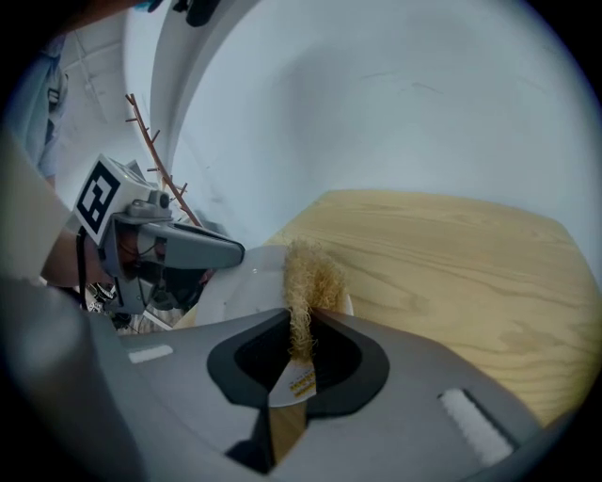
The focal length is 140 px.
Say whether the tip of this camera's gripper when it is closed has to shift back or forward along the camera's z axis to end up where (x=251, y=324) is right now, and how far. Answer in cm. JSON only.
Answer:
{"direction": "back", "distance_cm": 3.3}

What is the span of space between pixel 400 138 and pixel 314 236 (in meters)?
0.230

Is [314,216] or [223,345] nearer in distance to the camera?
[223,345]

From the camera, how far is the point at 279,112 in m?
0.273

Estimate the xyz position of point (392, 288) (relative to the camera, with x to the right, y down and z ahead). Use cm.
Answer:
(9.1, 5.0, 12.6)

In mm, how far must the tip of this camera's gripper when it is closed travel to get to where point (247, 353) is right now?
55

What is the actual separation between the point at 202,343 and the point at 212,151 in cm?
73.7

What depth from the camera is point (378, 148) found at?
220mm

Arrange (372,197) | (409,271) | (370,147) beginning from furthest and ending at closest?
(372,197) → (370,147) → (409,271)

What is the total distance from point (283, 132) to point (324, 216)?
0.244 meters

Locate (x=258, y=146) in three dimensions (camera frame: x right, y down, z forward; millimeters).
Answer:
(-136, -284, 380)

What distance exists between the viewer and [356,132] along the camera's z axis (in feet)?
0.739

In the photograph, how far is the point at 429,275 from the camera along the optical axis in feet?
0.382

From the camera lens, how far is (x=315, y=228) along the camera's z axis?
262 millimetres

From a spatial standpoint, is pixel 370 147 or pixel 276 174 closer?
pixel 370 147

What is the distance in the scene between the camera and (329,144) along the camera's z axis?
274mm

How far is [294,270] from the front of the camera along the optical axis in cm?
11.1

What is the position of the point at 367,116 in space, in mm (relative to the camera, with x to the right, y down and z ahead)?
(115, -219, 194)

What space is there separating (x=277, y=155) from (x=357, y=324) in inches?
16.76

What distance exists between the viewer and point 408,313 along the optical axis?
0.333ft

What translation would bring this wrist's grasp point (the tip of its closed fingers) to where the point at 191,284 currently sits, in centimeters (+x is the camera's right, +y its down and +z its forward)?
(-13.0, 0.3, 3.8)

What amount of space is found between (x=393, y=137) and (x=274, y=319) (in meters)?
0.307

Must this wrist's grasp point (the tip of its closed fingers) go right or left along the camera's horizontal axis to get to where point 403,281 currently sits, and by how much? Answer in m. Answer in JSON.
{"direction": "right", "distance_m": 0.110}

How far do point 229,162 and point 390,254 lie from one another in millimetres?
632

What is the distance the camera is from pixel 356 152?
0.826ft

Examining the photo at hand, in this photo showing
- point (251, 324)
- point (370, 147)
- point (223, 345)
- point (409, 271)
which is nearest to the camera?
point (223, 345)
